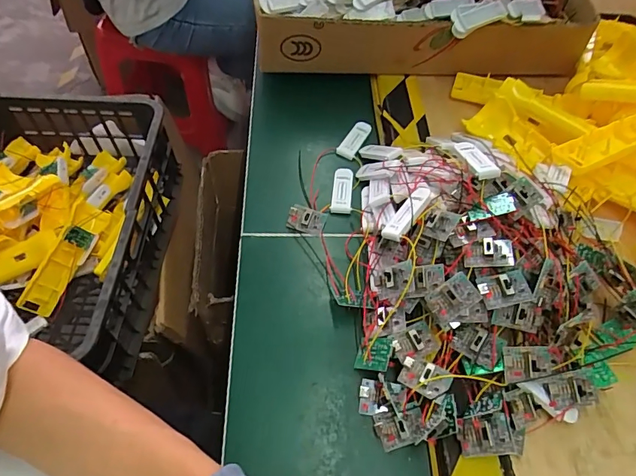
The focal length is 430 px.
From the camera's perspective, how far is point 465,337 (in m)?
0.339

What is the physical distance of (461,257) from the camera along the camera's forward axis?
1.113 ft

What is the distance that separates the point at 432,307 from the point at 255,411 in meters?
0.158

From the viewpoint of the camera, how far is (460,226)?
350 mm

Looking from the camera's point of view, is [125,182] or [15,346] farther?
[125,182]

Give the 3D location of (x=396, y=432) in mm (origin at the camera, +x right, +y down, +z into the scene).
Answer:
(58, 144, 320)

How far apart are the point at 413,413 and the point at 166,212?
0.505m

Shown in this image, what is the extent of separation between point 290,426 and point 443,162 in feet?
0.862

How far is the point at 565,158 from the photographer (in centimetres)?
42.3

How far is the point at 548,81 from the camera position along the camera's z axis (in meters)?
0.538

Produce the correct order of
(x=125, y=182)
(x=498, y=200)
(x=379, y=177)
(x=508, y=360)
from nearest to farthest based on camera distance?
(x=508, y=360)
(x=498, y=200)
(x=379, y=177)
(x=125, y=182)

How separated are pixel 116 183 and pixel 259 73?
1.043 ft

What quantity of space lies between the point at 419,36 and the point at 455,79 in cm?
7.2

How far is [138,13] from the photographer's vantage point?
948mm

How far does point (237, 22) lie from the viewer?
97.3 cm

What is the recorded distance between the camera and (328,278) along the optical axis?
399 millimetres

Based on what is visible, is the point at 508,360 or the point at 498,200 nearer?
the point at 508,360

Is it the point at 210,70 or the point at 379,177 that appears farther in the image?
the point at 210,70

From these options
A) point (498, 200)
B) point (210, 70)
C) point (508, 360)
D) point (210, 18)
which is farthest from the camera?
point (210, 70)

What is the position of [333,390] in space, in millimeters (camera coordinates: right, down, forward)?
(12, 122, 345)

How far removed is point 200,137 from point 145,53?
1.029 ft

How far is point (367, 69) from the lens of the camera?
0.530 meters

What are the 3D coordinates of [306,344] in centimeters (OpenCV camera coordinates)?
(-1.0, 9.1, 36.7)
